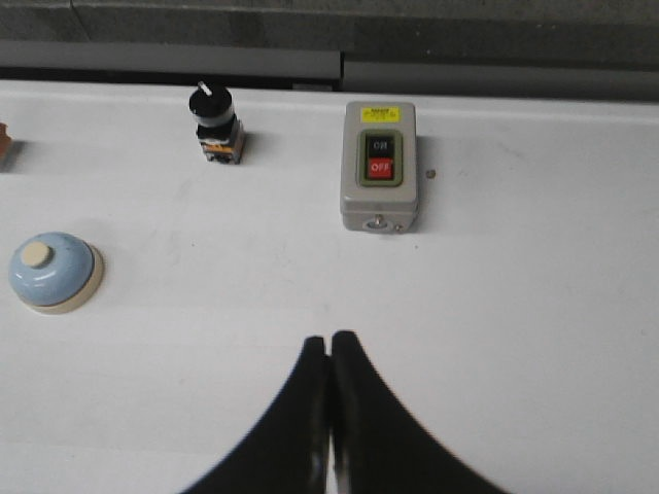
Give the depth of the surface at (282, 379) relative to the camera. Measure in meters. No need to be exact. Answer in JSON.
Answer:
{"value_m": 0.36}
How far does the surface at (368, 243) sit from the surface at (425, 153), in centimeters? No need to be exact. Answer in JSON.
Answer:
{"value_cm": 10}
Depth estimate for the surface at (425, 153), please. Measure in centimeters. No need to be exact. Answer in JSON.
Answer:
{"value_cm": 45}
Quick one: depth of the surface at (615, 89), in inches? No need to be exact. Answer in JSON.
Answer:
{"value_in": 18}
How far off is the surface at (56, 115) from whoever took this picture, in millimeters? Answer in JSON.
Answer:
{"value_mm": 485}
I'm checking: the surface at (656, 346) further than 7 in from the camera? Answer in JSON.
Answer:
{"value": true}
